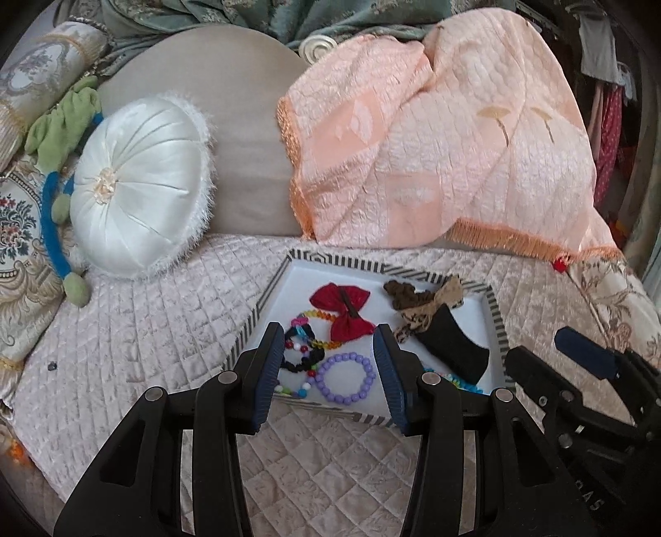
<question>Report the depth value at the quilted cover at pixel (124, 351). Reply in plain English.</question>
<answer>About 27.6 cm from the camera.</answer>
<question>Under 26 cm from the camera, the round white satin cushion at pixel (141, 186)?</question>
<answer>No</answer>
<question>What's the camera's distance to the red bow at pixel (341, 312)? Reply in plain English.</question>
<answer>33.7 cm or so.</answer>
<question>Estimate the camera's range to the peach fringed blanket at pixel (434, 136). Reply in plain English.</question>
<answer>It's about 38.3 cm away.</answer>
